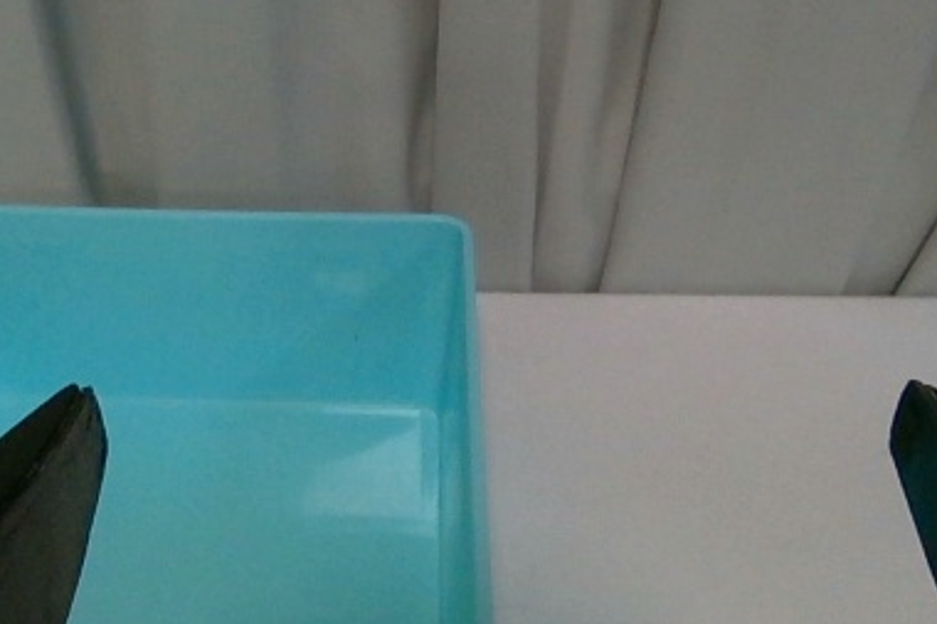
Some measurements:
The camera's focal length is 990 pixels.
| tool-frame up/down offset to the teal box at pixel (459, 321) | 6.4 inches down. |
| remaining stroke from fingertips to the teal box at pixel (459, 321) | 8.8 inches. |
